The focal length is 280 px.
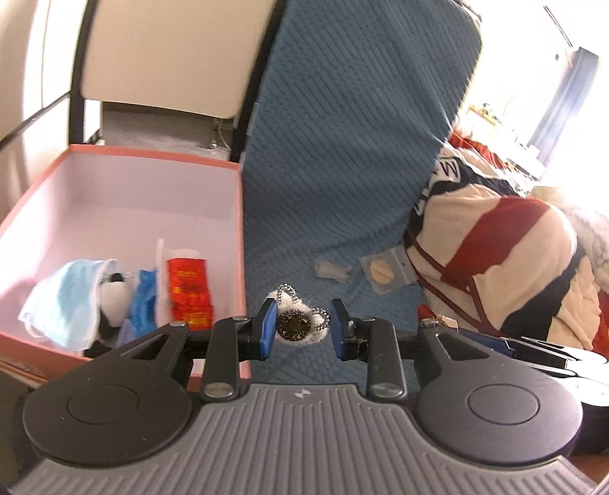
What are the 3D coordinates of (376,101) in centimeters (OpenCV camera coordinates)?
(11.8, -22.5, 41.6)

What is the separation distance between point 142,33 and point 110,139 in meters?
1.390

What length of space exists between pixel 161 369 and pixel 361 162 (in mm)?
471

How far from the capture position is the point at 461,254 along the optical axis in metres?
0.450

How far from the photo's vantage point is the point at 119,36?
0.296m

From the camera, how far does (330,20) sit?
32.8cm

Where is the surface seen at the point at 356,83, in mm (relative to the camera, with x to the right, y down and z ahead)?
(82, -244, 394)

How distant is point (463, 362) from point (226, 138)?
5.791 ft

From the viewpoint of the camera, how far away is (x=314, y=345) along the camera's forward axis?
1.245ft

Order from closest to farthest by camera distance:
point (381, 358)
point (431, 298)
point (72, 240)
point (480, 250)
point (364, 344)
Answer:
point (381, 358) < point (364, 344) < point (72, 240) < point (480, 250) < point (431, 298)

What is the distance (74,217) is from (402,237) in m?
0.643

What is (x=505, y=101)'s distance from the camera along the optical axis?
6.613 feet

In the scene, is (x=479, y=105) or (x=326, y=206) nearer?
(x=326, y=206)

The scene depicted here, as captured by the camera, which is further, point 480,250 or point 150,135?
point 150,135

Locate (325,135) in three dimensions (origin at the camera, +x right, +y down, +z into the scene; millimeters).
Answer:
(35, -168, 438)

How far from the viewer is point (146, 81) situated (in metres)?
0.356

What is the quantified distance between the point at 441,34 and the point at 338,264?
1.509ft

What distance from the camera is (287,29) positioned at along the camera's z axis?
1.069 feet

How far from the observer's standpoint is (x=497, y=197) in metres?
0.427

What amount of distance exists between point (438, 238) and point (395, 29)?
38.2 centimetres

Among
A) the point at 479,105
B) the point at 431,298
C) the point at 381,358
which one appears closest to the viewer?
the point at 381,358

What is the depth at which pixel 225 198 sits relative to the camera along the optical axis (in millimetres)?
469

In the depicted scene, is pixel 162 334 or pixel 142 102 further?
pixel 142 102
